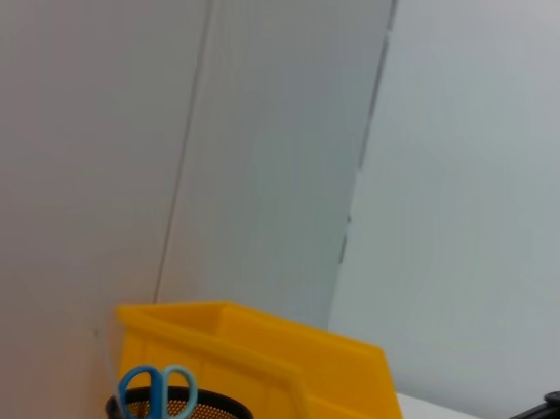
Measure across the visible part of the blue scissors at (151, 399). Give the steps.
Actual span ≈ 4.5 cm
Edges: (121, 399), (197, 399)
Span in pixels = 197 - 121 = 76 px
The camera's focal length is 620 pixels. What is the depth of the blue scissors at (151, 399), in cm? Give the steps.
Depth = focal length * actual span / span in pixels = 620 * 4.5 / 76 = 36.7 cm
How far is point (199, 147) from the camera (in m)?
0.593
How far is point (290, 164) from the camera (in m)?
0.748
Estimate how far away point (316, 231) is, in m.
0.844
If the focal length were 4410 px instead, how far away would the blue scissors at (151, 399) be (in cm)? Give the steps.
Depth = focal length * actual span / span in pixels = 4410 * 4.5 / 76 = 261.1 cm
